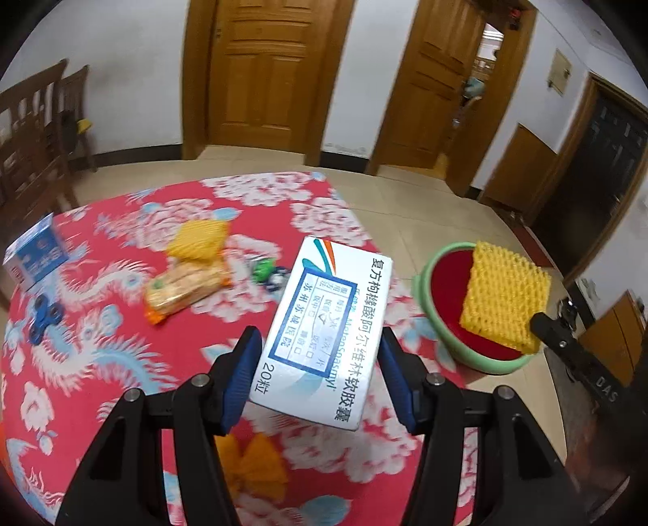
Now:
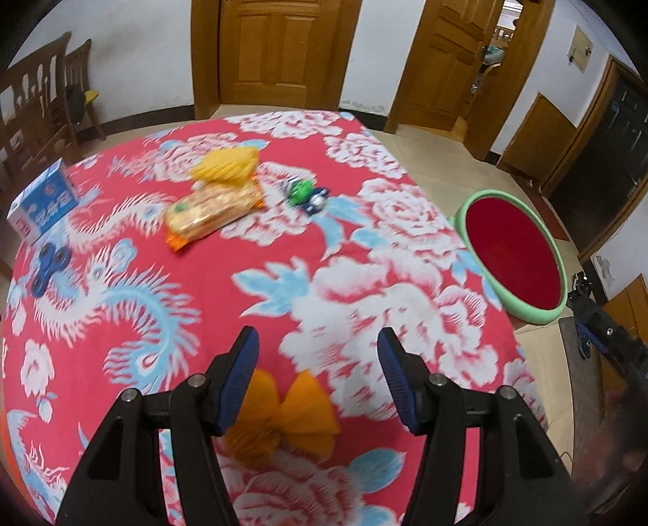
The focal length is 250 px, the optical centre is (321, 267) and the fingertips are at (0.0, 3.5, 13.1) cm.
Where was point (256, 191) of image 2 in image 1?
[223, 270]
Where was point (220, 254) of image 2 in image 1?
[191, 329]
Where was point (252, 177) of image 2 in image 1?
[221, 254]
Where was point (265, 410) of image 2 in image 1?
[229, 461]
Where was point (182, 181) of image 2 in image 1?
[160, 251]
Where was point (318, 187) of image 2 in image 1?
[279, 266]
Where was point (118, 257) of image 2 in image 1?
[105, 321]
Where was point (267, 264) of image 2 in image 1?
[231, 340]
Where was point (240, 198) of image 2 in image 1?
[209, 278]
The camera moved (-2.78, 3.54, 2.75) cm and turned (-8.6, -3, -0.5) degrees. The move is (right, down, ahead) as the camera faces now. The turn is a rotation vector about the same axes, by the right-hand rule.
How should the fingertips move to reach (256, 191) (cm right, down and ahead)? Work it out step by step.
Match in image 1: (223, 270)
Lens distortion: too large to triangulate
Depth by eye ≈ 21.8 cm
Right of the camera ≈ -6.0 cm
Down from the camera ≈ -7.1 cm
From the fingertips = (right, down, depth) − fingertips = (-6.0, -7.1, 21.8) − (0.0, 3.5, 13.1) = (-6.0, -10.6, 8.7) cm
Between the fingers? no
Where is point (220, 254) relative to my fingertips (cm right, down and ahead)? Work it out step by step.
Match in image 1: (191, 329)
Lens distortion: too large to triangulate
Depth by eye ≈ 19.2 cm
Right of the camera ≈ -8.3 cm
Down from the camera ≈ -1.0 cm
From the fingertips = (right, down, depth) − fingertips = (-8.3, -1.0, 19.2) − (0.0, 3.5, 13.1) = (-8.3, -4.5, 6.1) cm
Between the fingers? no
